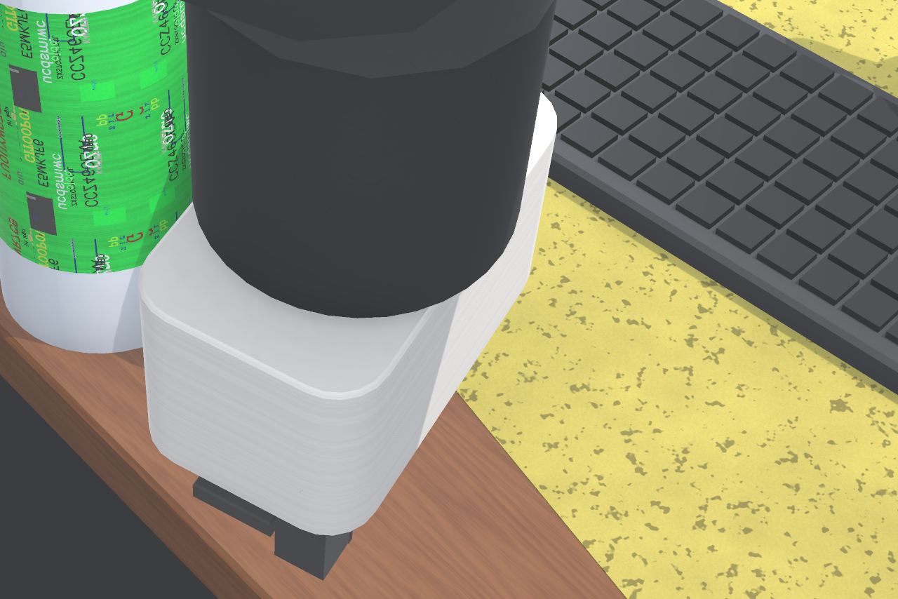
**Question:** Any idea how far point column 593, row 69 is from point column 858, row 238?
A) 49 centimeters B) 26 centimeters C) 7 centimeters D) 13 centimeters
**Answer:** D

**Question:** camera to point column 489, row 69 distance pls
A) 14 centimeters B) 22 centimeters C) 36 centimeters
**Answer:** C

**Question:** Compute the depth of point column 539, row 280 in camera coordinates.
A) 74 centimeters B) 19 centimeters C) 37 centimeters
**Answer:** A

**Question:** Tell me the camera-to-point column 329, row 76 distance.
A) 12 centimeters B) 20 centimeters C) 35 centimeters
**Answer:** C

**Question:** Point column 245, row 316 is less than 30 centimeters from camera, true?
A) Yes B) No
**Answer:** B

